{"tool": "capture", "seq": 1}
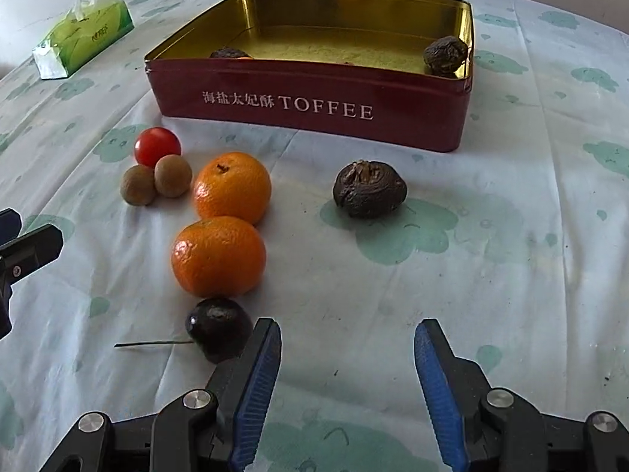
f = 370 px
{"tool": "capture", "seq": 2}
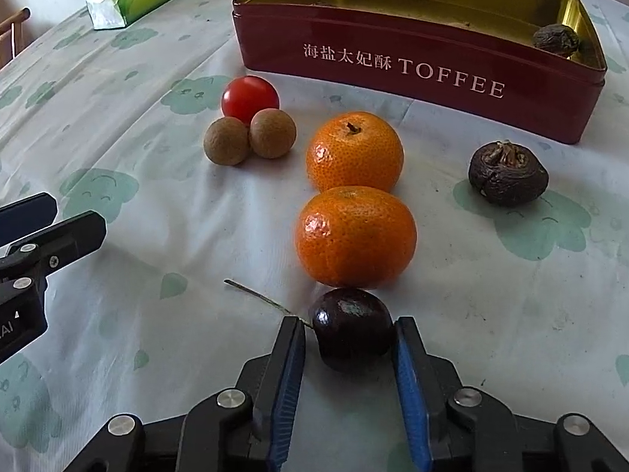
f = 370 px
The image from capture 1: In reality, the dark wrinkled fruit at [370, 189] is 3.8cm wide.
